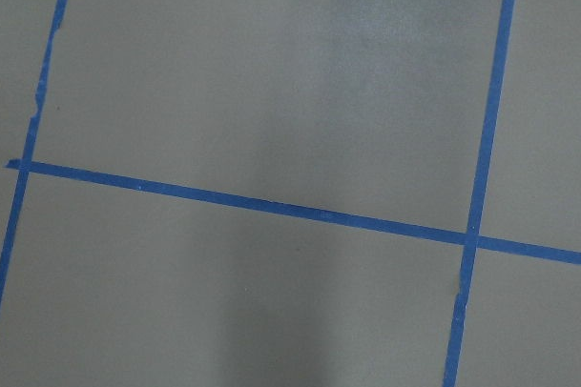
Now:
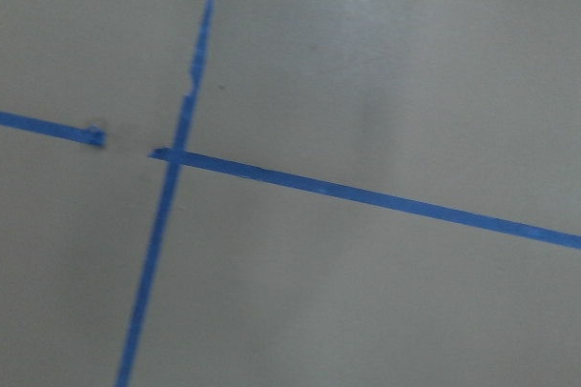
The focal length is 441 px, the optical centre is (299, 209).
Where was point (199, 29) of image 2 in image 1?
[42, 64]
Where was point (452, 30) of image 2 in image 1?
[244, 44]
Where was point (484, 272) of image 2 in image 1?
[282, 252]
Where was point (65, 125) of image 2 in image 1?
out of view
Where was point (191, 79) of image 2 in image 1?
[36, 104]
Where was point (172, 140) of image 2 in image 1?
[21, 153]
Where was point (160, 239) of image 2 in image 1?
[12, 233]
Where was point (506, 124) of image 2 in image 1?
[295, 120]
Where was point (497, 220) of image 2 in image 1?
[292, 205]
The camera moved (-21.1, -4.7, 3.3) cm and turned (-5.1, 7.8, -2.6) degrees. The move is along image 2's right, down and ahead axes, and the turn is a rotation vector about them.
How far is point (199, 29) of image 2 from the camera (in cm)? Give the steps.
Same point in image 1: (42, 64)
Lens distortion: small
With the camera's turn undone = (42, 64) rotated by (5.1, -7.8, 2.6) degrees = (-49, -13)
Shift in x = -49 - 199 = -248 px
Pixels from centre = -49 - 299 = -348 px
Depth = (focal length * move right - pixels from centre * move ahead) / shift = (441 * (-21.1) - (-348) * 3.3) / (-248) = (-9305.1 - (-1148.4)) / (-248) = -8156.7 / (-248) = 32.9 cm
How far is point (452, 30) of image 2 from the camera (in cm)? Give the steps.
Same point in image 1: (244, 44)
Lens distortion: small
With the camera's turn undone = (244, 44) rotated by (5.1, -7.8, 2.6) degrees = (187, -12)
Shift in x = 187 - 452 = -265 px
Pixels from centre = 187 - 299 = -112 px
Depth = (focal length * move right - pixels from centre * move ahead) / shift = (441 * (-21.1) - (-112) * 3.3) / (-265) = (-9305.1 - (-369.6)) / (-265) = -8935.5 / (-265) = 33.7 cm
